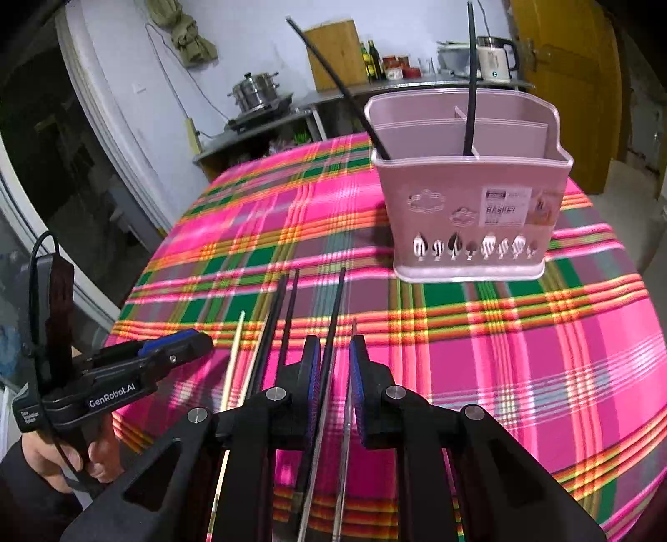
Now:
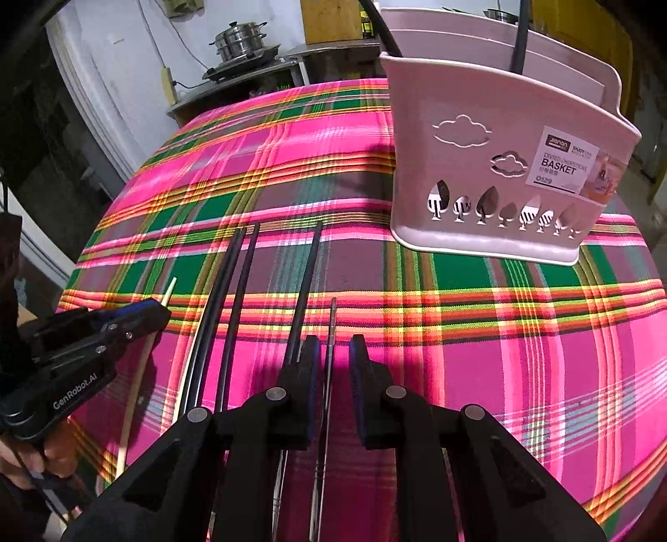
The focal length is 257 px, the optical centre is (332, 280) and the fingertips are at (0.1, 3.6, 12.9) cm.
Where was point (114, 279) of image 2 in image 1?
[174, 312]
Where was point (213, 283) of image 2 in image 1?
[267, 314]
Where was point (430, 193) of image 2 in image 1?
[415, 242]
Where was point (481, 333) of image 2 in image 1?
[456, 334]
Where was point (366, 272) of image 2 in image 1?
[376, 300]
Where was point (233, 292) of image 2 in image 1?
[283, 319]
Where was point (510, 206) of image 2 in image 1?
[472, 242]
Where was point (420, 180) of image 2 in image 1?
[406, 235]
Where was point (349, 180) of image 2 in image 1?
[363, 234]
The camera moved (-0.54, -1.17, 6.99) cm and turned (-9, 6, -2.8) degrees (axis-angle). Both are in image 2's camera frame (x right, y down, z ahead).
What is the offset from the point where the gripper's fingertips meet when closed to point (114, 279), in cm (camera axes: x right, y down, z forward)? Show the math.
Same point in image 1: (174, 312)
Lens distortion: too large to triangulate
Estimated depth ≈ 20.5 cm
Right of the camera ≈ -23.9 cm
Down from the camera ≈ -0.1 cm
Offset = (right, down, depth) − fingertips = (-23.9, -0.1, 20.5) − (0.1, 3.6, 12.9) = (-24.0, -3.7, 7.6) cm
Between the fingers? no
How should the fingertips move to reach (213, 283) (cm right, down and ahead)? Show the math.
Same point in image 1: (267, 314)
Lens distortion: too large to triangulate
Estimated depth ≈ 17.0 cm
Right of the camera ≈ -8.5 cm
Down from the camera ≈ 0.2 cm
Offset = (right, down, depth) − fingertips = (-8.5, 0.2, 17.0) − (0.1, 3.6, 12.9) = (-8.6, -3.4, 4.1) cm
Between the fingers? no
